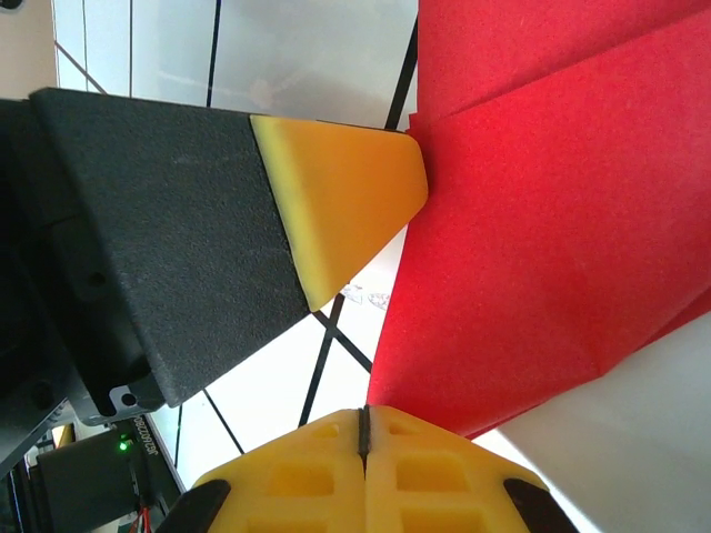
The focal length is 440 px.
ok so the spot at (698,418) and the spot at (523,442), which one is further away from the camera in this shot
the spot at (523,442)
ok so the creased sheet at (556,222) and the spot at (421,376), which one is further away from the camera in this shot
the spot at (421,376)
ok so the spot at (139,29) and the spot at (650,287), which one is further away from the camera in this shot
the spot at (139,29)
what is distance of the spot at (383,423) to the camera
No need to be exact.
3 in
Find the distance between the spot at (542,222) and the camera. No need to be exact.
3 in
